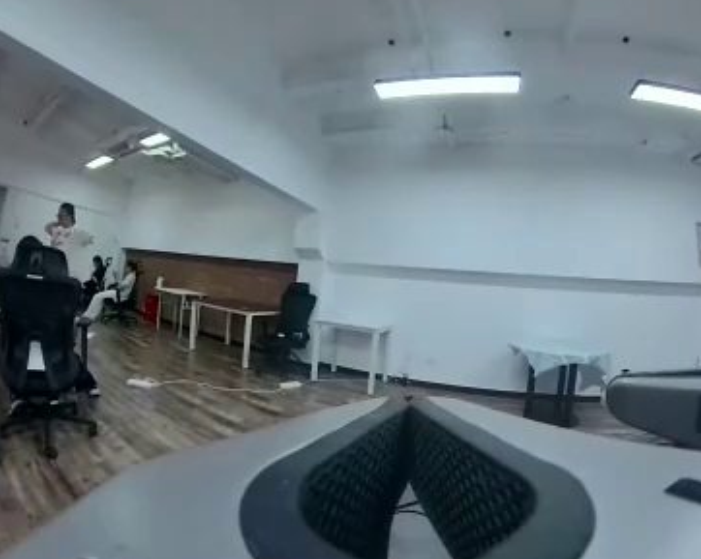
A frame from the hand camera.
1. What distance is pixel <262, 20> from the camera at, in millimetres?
2409 millimetres.
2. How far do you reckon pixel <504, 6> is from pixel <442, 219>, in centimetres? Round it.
255 centimetres.
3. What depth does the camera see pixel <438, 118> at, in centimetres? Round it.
335 centimetres.
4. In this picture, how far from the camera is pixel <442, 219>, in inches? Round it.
145 inches.
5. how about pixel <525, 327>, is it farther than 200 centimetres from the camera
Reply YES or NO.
YES.
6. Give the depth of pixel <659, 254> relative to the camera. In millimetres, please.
2479 millimetres.
